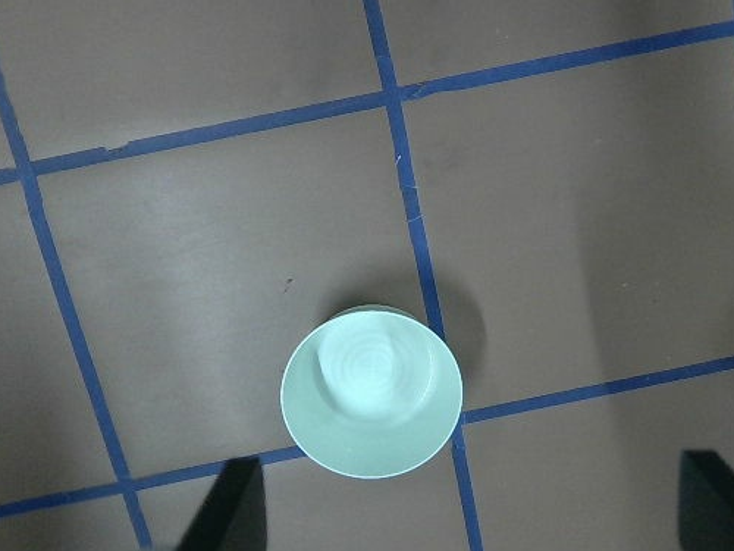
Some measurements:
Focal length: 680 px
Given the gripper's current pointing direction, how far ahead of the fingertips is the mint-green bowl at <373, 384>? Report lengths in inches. roughly 13 in
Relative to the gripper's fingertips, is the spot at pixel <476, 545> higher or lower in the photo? lower
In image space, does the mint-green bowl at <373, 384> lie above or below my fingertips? above
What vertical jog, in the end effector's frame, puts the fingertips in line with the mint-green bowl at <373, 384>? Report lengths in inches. down 4 in
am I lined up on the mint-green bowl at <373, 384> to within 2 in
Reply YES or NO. NO
